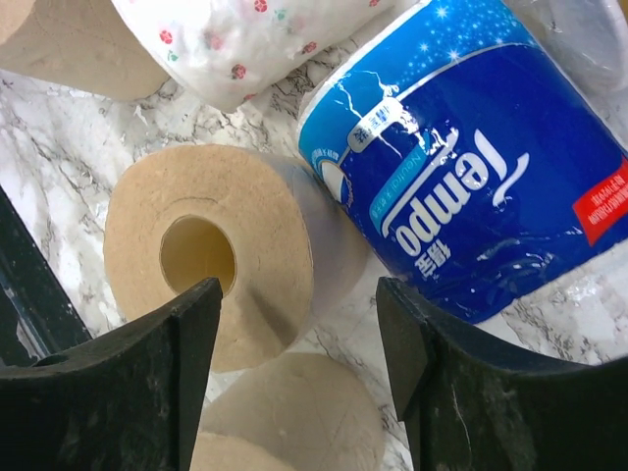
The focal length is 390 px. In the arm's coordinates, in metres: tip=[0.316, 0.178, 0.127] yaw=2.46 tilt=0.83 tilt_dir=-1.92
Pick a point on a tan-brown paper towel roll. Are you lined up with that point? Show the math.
Tan-brown paper towel roll: at (240, 216)
Where the gripper would land if lowered straight down: (304, 280)
Gap right in the image ≈ -0.029 m
Gap up in the image ≈ 0.026 m
Image right, in the arm's axes = (cos(yaw), sin(yaw)) = (cos(2.46), sin(2.46)) = (-0.777, 0.630)
Image up, in the arm's axes = (-sin(yaw), cos(yaw)) = (-0.630, -0.777)
Move = gap right × image right + gap up × image up = -0.029 × (-0.777, 0.630) + 0.026 × (-0.630, -0.777) = (0.006, -0.038) m
New position = tip + move = (0.316, 0.178) + (0.006, -0.038) = (0.322, 0.140) m
Length of the move = √(0.006² + (-0.038)²) = 0.038 m
Lined up (within 0.02 m)? 0.038 ≥ 0.02, so no
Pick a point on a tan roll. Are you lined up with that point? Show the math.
Tan roll: at (73, 43)
Where the gripper would land if lowered straight down: (304, 280)
Gap right in the image ≈ -0.145 m
Gap up in the image ≈ 0.118 m
Image right, in the arm's axes = (cos(yaw), sin(yaw)) = (cos(2.46), sin(2.46)) = (-0.777, 0.630)
Image up, in the arm's axes = (-sin(yaw), cos(yaw)) = (-0.630, -0.777)
Move = gap right × image right + gap up × image up = -0.145 × (-0.777, 0.630) + 0.118 × (-0.630, -0.777) = (0.038, -0.183) m
New position = tip + move = (0.316, 0.178) + (0.038, -0.183) = (0.354, -0.005) m
Length of the move = √(0.038² + (-0.183)²) = 0.187 m
Lined up (within 0.02 m)? 0.187 ≥ 0.02, so no
